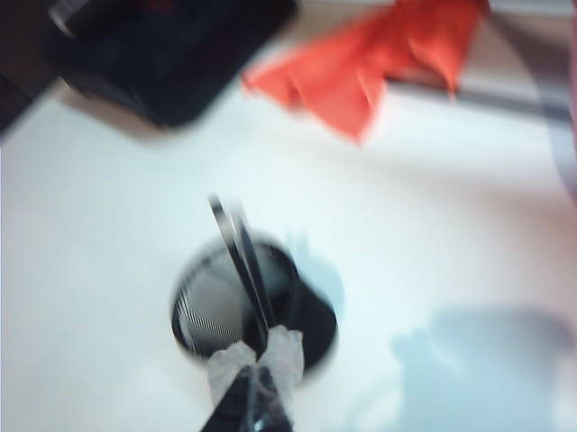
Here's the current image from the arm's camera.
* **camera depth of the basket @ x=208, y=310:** 10.8 in
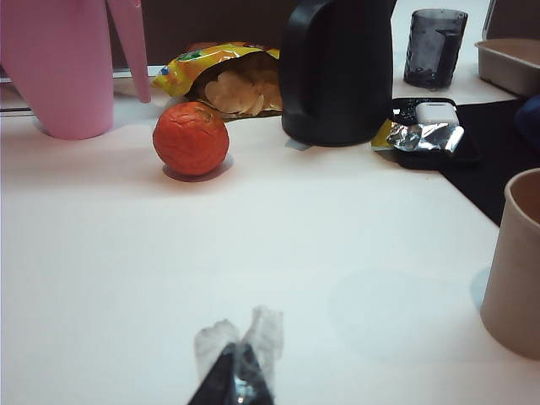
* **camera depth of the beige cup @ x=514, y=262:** 8.1 in
